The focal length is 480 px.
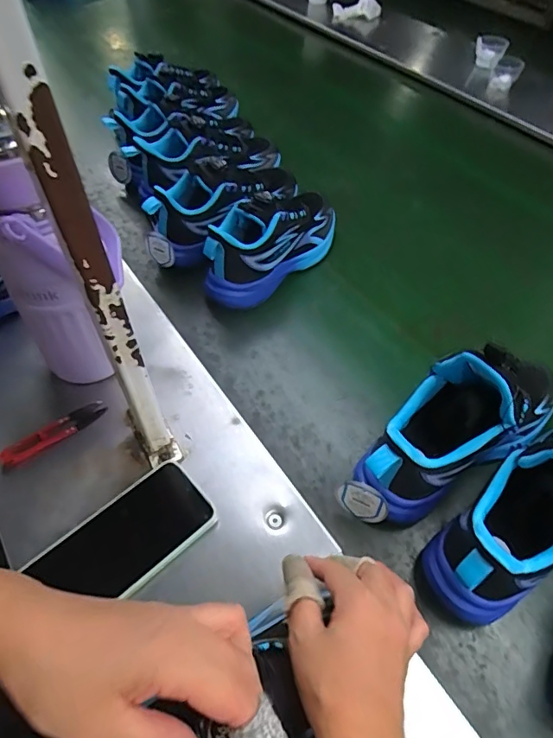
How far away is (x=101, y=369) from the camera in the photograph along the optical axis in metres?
0.51

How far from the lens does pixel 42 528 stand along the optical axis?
43.8 cm

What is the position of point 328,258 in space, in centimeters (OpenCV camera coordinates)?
(7.5, -15.7, 68.1)

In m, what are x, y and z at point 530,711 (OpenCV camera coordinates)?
(0.192, 0.259, 0.366)

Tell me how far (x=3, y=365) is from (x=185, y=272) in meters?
0.26

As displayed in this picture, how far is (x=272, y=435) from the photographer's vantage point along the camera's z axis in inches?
19.99

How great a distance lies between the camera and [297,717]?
0.28 m

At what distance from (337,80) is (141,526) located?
4.174 feet

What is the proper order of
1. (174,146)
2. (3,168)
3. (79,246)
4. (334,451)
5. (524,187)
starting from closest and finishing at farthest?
(79,246)
(3,168)
(334,451)
(174,146)
(524,187)

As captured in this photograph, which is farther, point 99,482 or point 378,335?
point 378,335

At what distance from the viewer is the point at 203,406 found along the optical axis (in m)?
0.50

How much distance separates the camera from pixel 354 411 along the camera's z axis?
0.54 m

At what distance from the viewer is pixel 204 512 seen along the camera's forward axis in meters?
0.42

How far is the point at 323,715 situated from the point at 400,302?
49.5 cm

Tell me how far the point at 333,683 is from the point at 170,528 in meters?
0.20

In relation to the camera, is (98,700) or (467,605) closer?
(98,700)

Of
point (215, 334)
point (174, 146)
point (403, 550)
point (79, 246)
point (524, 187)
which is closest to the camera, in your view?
point (79, 246)

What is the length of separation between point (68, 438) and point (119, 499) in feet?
0.31

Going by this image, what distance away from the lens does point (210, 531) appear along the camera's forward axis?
16.82 inches

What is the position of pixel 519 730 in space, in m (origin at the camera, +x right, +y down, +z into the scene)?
(0.180, 0.267, 0.358)

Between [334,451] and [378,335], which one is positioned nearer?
[334,451]

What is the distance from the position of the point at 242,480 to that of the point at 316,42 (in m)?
1.35

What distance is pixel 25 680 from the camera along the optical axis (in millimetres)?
214
